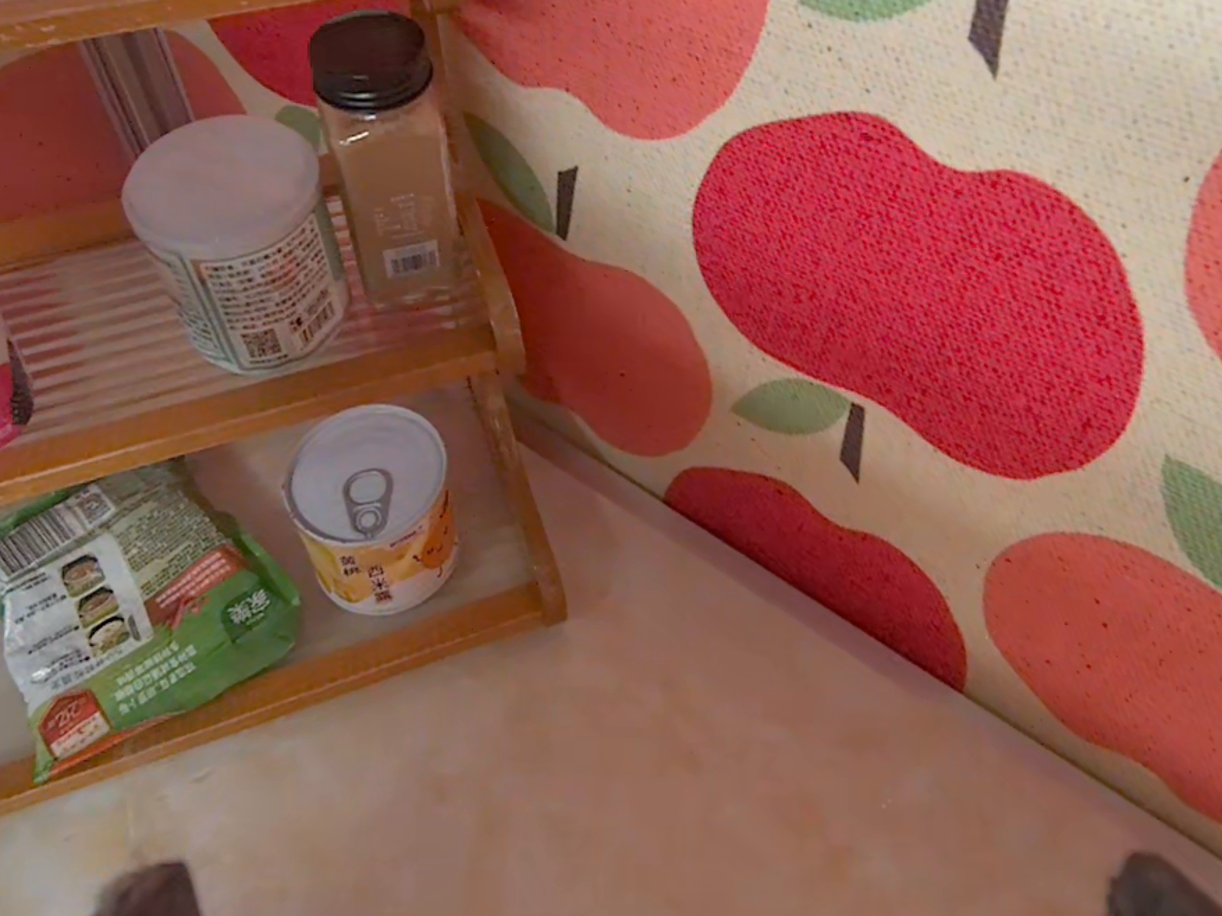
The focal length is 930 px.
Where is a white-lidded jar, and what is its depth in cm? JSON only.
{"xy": [223, 184], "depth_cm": 34.8}
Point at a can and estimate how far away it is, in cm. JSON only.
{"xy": [372, 462], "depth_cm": 44.9}
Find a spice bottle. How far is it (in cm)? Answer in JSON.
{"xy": [372, 61], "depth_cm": 33.9}
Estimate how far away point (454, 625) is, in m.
0.464
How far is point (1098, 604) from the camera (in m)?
0.415
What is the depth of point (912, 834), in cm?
42.8
